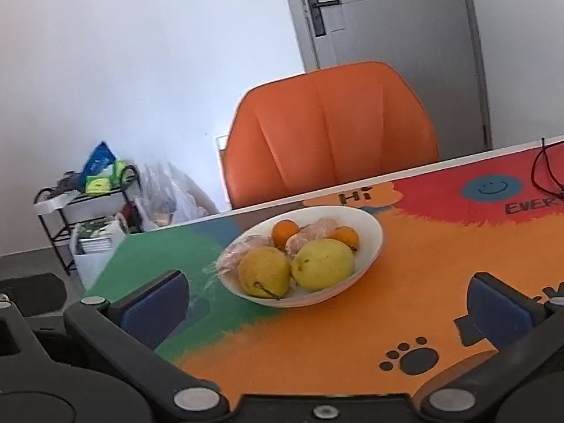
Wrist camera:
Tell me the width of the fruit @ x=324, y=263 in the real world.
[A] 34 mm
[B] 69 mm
B
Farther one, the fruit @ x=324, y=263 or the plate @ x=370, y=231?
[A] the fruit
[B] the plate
B
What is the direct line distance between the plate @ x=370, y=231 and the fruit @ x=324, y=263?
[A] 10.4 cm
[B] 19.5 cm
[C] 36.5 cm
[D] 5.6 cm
A
